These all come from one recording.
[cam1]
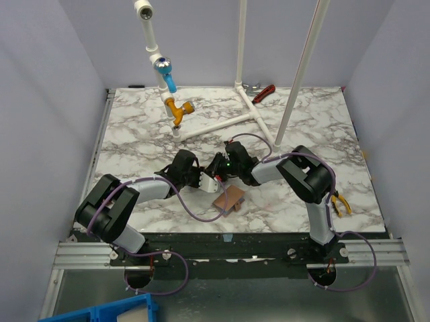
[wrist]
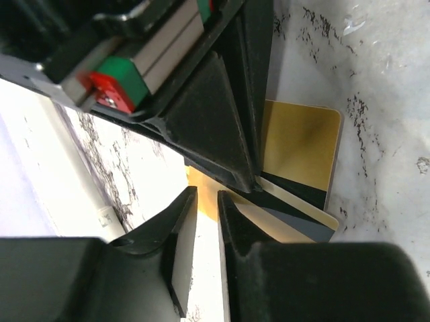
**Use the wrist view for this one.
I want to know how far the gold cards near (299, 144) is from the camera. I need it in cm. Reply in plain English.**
Looks like 11.1 cm.

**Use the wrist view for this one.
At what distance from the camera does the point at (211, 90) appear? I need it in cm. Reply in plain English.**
It's about 6.6 cm away.

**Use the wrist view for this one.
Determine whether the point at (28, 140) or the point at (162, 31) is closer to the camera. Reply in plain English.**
The point at (162, 31) is closest.

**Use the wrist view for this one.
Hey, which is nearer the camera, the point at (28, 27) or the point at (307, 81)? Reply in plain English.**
That's the point at (28, 27).

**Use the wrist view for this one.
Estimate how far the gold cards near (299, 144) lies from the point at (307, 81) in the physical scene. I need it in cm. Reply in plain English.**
About 2.5 cm, straight-line.

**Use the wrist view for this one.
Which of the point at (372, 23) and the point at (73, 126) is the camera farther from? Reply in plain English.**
The point at (73, 126) is further.

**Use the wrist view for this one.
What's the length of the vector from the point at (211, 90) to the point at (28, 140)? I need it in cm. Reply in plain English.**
The distance is about 42.9 cm.

